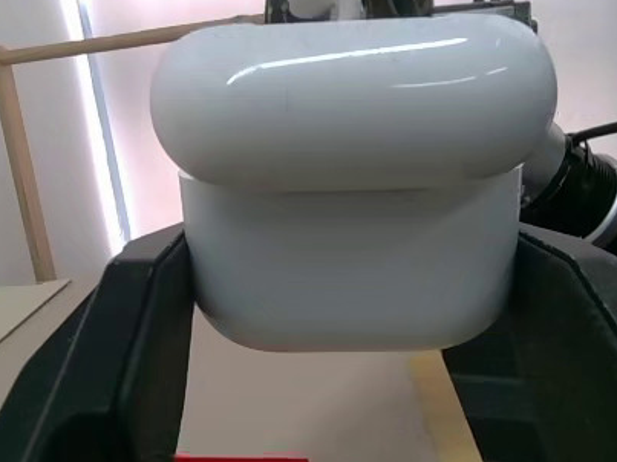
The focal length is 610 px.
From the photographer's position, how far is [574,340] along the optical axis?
0.074 meters

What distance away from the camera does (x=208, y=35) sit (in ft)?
0.255

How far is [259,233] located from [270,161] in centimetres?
1.5

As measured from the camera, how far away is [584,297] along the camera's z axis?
7.3 centimetres

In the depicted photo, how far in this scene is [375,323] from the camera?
0.092 metres

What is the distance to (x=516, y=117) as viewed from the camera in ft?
0.240

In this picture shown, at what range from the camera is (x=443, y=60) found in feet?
0.238

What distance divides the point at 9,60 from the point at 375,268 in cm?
117.3

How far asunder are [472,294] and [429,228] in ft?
0.039

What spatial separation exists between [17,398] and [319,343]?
0.045m

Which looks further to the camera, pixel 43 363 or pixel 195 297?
pixel 195 297

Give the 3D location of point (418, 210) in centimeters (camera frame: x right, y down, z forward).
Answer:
(1.6, -0.3, 8.5)

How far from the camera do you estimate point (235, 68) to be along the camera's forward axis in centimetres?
7.4

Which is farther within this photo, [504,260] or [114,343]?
[504,260]

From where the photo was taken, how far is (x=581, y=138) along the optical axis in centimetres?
32.4

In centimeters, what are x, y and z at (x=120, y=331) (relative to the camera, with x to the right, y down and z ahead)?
(-2.2, 1.2, 6.9)

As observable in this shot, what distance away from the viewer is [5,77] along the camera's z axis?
3.550 feet

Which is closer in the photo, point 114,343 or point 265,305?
point 114,343

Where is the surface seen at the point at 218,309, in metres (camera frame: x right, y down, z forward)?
(-0.014, 0.012, 0.093)

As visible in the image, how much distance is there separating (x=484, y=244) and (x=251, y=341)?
0.039 m

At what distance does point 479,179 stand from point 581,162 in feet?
0.873
